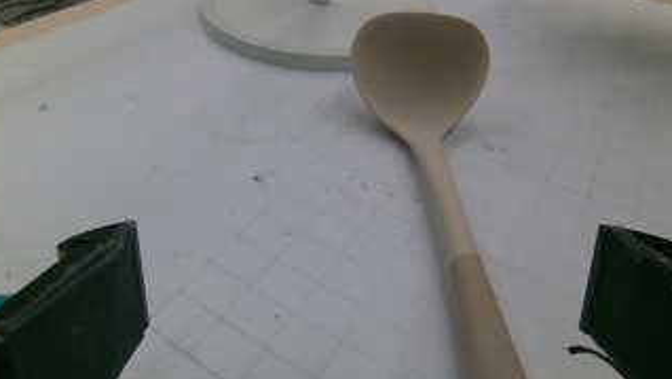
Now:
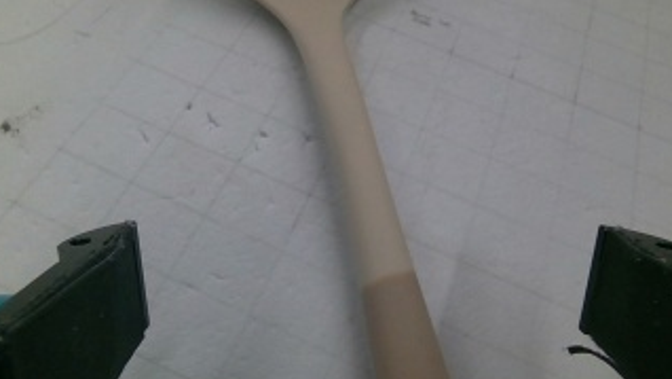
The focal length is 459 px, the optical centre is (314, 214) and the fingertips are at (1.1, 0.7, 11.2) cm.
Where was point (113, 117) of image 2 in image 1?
[310, 180]
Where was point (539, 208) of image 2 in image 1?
[561, 250]
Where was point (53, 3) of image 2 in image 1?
[278, 124]
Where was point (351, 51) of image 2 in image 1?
[444, 158]
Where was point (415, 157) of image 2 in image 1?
[482, 216]
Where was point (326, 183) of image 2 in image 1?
[429, 222]
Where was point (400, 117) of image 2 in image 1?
[473, 195]
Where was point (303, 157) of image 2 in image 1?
[415, 209]
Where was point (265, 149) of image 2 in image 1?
[393, 202]
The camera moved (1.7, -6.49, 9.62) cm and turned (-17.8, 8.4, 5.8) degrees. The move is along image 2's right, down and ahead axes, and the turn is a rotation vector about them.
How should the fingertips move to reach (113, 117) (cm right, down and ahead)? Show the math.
In image 1: (310, 180)
Lens distortion: small
With the camera's turn undone = (310, 180) rotated by (17.8, -8.4, -5.8) degrees = (227, 31)
Disparity in x = 227 - 113 = 114 px
Pixels from centre = 227 - 314 = -87 px
Depth = (focal length * move right - pixels from centre * move ahead) / disparity = (459 * 1.7 - (-87) * 9.62) / 114 = (780.3 - (-836.94)) / 114 = 1617.24 / 114 = 14.2 cm
Right of the camera = (x - centre x) * depth / focal length = (113 - 314) * 14.2 / 459 = -6.2 cm
Down from the camera = (y - centre y) * depth / focal length = (117 - 214) * 14.2 / 459 = -3.0 cm
Offset = (right, down, depth) - fingertips = (-6.2, -3.0, 14.2) - (1.1, 0.7, 11.2) = (-7.3, -3.7, 3.0) cm
Between the fingers? no
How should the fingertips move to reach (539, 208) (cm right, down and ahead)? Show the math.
In image 1: (561, 250)
Lens distortion: small
With the camera's turn undone = (561, 250) rotated by (17.8, -8.4, -5.8) degrees = (481, 86)
Disparity in y = 86 - 208 = -122 px
Pixels from centre = 86 - 214 = -128 px
Depth = (focal length * move down - pixels from centre * move ahead) / disparity = (459 * (-6.49) - (-128) * 9.62) / (-122) = (-2978.91 - (-1231.36)) / (-122) = -1747.55 / (-122) = 14.3 cm
Right of the camera = (x - centre x) * depth / focal length = (539 - 314) * 14.3 / 459 = 7.0 cm
Down from the camera = (y - centre y) * depth / focal length = (208 - 214) * 14.3 / 459 = -0.2 cm
Offset = (right, down, depth) - fingertips = (7.0, -0.2, 14.3) - (1.1, 0.7, 11.2) = (5.9, -0.9, 3.1) cm
Between the fingers? no
